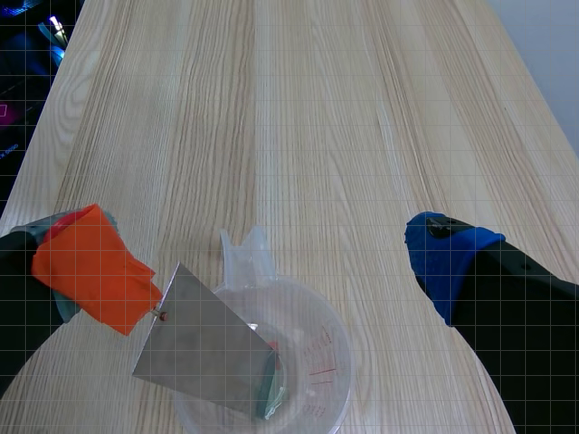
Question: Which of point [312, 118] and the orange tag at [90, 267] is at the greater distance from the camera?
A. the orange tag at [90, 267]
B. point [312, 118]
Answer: B

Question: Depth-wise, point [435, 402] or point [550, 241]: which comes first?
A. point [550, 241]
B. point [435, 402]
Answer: B

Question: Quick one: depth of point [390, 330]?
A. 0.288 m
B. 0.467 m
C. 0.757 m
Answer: A

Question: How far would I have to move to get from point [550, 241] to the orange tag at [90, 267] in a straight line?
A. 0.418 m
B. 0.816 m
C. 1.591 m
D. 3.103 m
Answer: A

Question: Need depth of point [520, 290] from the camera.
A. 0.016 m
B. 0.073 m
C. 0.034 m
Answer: B

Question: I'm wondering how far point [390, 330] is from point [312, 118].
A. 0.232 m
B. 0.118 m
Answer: A

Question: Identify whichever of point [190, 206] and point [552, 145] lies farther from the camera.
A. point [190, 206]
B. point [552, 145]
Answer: B

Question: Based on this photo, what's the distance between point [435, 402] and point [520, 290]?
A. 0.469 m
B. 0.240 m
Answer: B

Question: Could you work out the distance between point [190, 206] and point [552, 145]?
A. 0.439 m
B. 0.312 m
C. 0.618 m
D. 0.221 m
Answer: A

